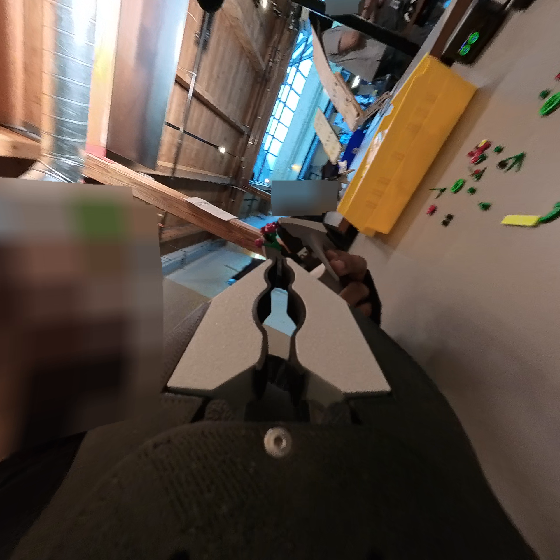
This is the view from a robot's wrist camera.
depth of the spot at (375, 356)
roughly 0.07m
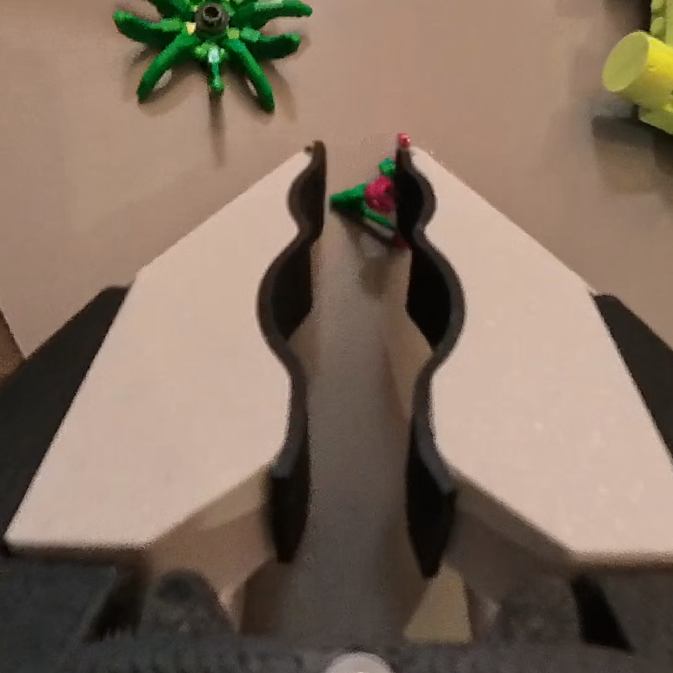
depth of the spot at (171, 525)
roughly 0.07m
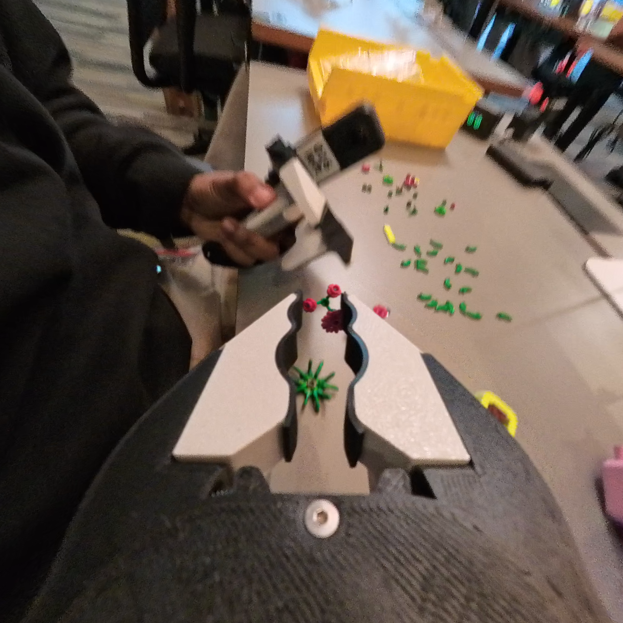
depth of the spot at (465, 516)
roughly 0.05m
